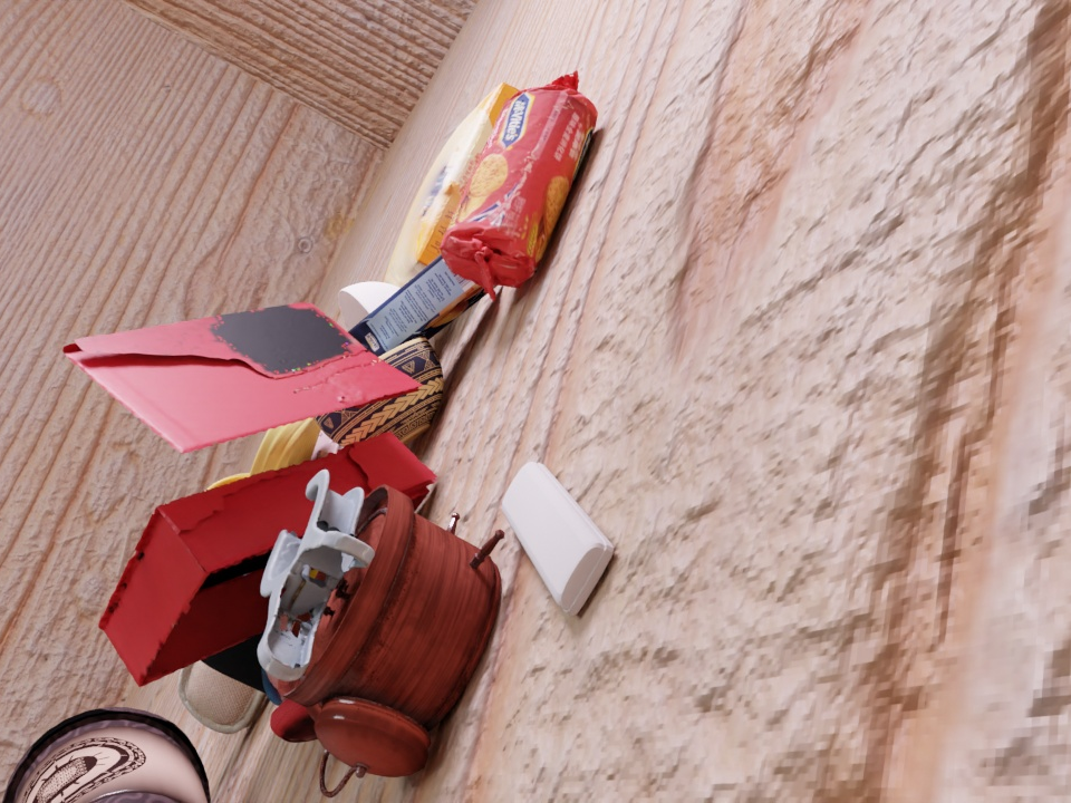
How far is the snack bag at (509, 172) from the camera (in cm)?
76.6
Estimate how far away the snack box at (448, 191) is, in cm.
96.8
